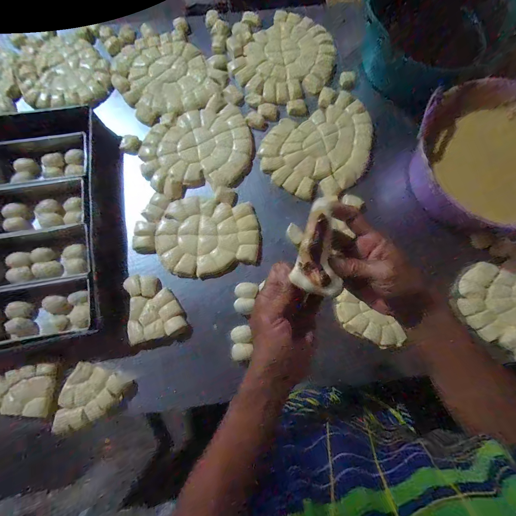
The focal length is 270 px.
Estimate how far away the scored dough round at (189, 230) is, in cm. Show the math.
Edges: (132, 238), (261, 236)
Real size: about 26.5 cm
Size in pixels = sqrt((261 - 132)^2 + (238 - 236)^2) = 129 px
Distance from the camera = focal length * real size / size in pixels = 270 * 26.5 / 129 = 55.5 cm
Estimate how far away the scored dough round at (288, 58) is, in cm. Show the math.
Edges: (229, 57), (336, 57)
Real size: about 24.7 cm
Size in pixels = 336 - 229 = 107 px
Distance from the camera = focal length * real size / size in pixels = 270 * 24.7 / 107 = 62.3 cm
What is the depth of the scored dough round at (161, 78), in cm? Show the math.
Edges: (127, 104), (200, 51)
Real size: about 20.9 cm
Size in pixels = sqrt((200 - 127)^2 + (104 - 51)^2) = 90 px
Distance from the camera = focal length * real size / size in pixels = 270 * 20.9 / 90 = 62.7 cm
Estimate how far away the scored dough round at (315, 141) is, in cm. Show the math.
Edges: (260, 169), (371, 117)
Real size: about 26.8 cm
Size in pixels = sqrt((371 - 260)^2 + (169 - 117)^2) = 123 px
Distance from the camera = focal length * real size / size in pixels = 270 * 26.8 / 123 = 58.8 cm
